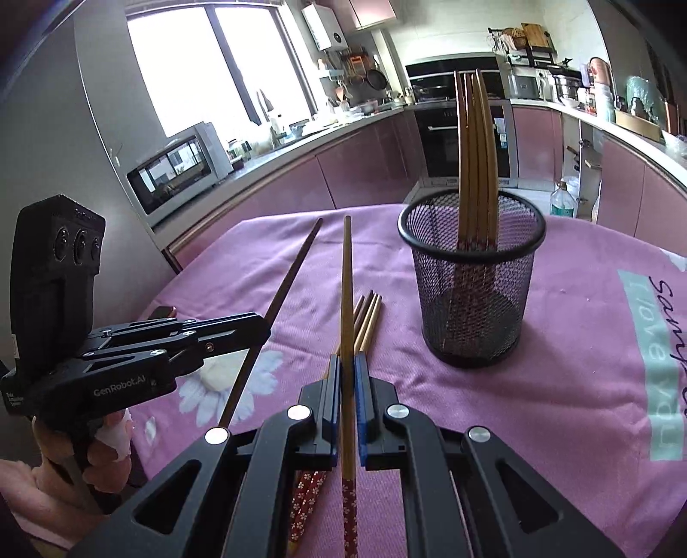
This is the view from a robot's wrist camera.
Prompt: So is the surface at (227, 299) further from the camera than 400 millimetres, would you say? Yes or no?
Response: no

Prompt: Need depth of the surface at (244, 204) from the camera. Give it in millimetres. Roughly is fine.
Response: 729 millimetres

Prompt: distance from the surface at (309, 311) to the surface at (244, 204) in millimetres? Roughly is fine.
Response: 617 millimetres

Prompt: i need the depth for the surface at (232, 89)
Give it in millimetres. Roughly is fine.
Response: 1191 millimetres

